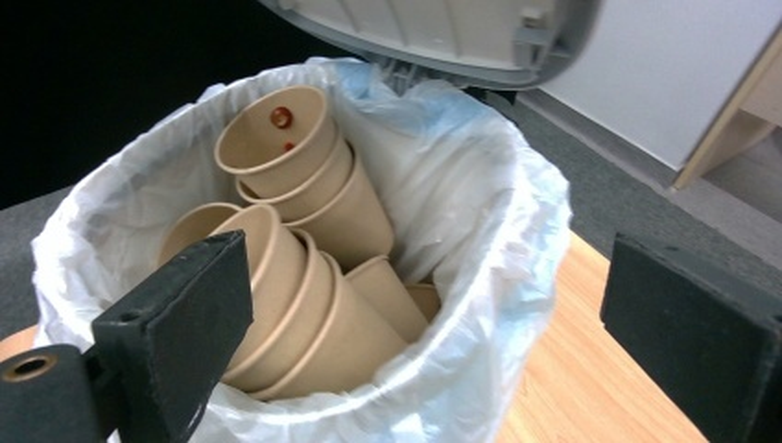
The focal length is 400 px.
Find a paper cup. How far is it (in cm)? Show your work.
Location: (275, 355)
Endpoints: (253, 389), (320, 255)
Apparent span = √((320 − 253)² + (389 − 255)²) = 150 px
Actual span ≈ 5.5 cm
Depth = focal length × actual span / apparent span = 400 × 5.5 / 150 = 14.7 cm
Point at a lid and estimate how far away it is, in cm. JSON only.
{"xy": [487, 43], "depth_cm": 18.9}
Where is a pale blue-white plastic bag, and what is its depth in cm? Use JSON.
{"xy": [473, 192], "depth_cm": 23.5}
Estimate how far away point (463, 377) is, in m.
0.142
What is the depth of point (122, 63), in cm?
118.4
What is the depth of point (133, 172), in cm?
20.6
